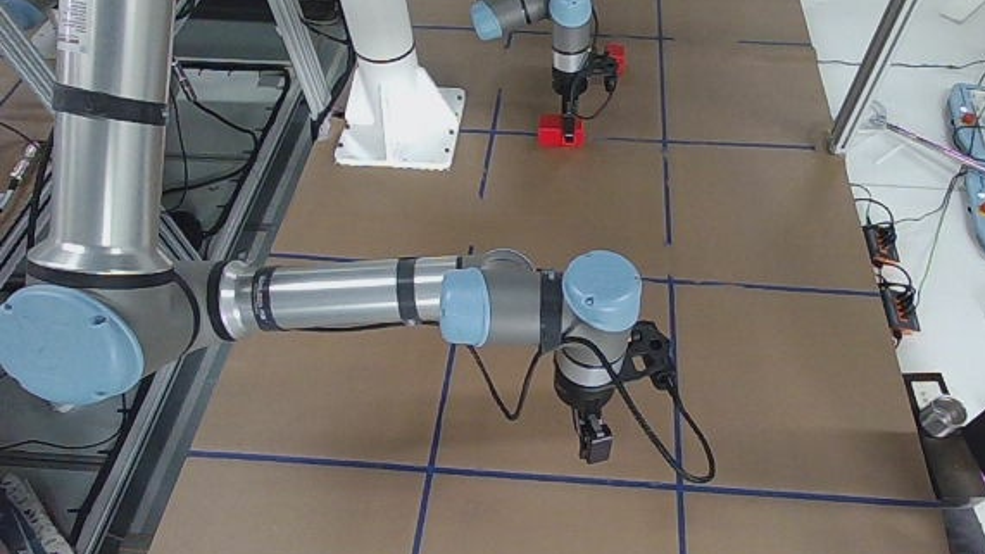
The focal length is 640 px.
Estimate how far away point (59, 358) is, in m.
0.565
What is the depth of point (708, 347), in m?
1.155
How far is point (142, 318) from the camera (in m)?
0.593
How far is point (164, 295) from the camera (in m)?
0.615
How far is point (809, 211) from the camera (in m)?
1.348
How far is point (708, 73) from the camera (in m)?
1.620
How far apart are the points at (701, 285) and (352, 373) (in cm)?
66.9
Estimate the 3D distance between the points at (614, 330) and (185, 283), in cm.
46.6
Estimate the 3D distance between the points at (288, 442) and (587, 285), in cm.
70.3
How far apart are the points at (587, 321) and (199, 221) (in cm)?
213.3
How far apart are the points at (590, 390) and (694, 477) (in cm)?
40.3
